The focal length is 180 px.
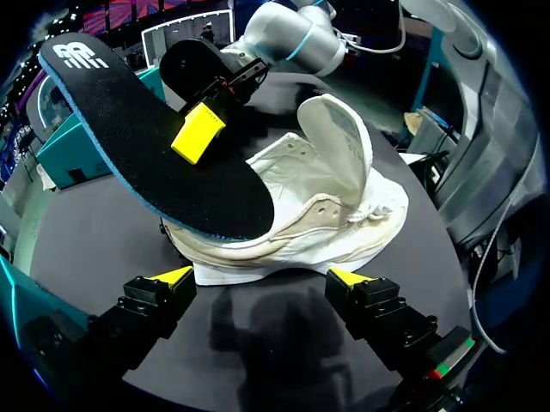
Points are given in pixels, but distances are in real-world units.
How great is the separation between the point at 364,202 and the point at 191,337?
0.214 metres

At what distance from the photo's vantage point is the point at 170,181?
0.093 m

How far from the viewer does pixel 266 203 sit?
0.160 meters

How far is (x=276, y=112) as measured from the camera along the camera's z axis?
0.408 m

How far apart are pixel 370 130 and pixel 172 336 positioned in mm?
561

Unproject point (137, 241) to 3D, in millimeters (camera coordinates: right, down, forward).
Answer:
(-184, 51, 202)

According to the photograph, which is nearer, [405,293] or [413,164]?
[405,293]

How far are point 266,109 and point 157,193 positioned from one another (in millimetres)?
416

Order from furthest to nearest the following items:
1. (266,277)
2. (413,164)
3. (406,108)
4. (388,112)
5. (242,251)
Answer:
(406,108)
(388,112)
(413,164)
(266,277)
(242,251)

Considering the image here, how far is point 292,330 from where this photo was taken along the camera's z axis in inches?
6.05

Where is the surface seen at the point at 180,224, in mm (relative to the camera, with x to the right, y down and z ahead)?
(-48, 10, 92)

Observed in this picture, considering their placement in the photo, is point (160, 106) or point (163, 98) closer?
point (160, 106)

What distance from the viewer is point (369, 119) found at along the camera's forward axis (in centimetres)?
205.7

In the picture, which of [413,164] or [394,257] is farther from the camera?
[413,164]

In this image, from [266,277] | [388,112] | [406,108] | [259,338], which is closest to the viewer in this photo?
[259,338]

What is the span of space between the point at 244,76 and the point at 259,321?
24.4 cm

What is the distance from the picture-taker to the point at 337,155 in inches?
5.56

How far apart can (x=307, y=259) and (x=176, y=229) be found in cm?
10.6

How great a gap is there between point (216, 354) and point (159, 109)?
222 millimetres

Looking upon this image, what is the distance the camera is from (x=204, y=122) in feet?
0.366

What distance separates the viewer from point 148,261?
0.617ft

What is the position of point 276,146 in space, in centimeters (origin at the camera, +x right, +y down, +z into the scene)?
(0.6, -5.0, 14.9)

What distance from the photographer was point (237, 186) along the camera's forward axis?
0.139m
